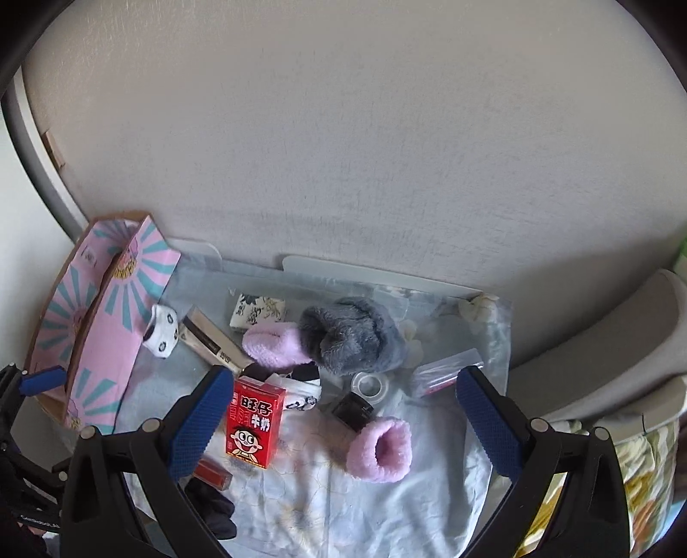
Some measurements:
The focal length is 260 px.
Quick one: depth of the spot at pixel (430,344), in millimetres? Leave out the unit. 291
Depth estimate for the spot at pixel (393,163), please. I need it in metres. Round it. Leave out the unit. 0.19
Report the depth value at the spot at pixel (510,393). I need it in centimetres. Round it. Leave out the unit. 39
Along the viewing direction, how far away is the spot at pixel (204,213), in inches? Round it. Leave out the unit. 11
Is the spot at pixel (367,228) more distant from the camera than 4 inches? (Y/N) Y
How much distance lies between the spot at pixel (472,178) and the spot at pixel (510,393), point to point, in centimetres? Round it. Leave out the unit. 41
